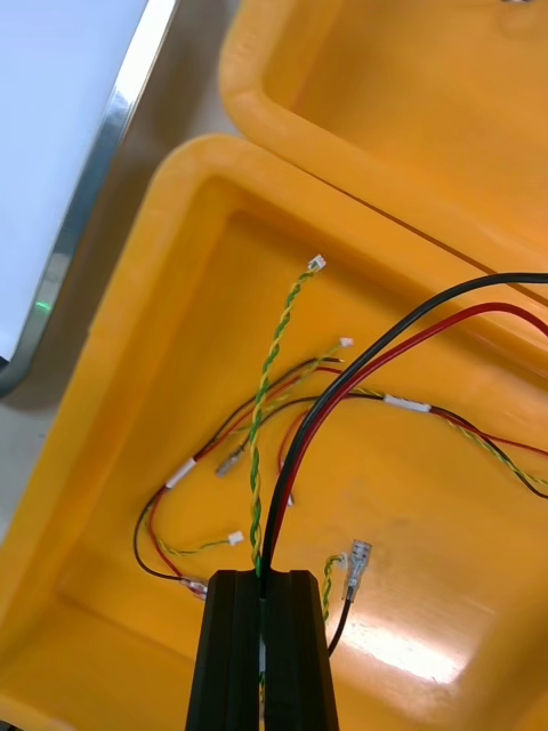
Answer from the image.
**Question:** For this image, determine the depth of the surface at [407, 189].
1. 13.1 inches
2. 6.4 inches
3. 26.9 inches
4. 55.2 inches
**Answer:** 2.

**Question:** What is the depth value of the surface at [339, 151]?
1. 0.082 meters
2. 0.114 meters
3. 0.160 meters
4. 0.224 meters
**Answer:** 3.

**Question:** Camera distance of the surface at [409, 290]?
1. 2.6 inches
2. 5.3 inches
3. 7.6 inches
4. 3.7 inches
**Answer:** 3.

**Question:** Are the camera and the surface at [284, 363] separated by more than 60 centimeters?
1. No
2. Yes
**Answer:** 1.

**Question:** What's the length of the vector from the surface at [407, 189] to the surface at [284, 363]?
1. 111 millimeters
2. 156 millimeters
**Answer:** 1.

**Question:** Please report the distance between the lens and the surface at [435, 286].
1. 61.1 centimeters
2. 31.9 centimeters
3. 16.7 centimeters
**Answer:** 3.

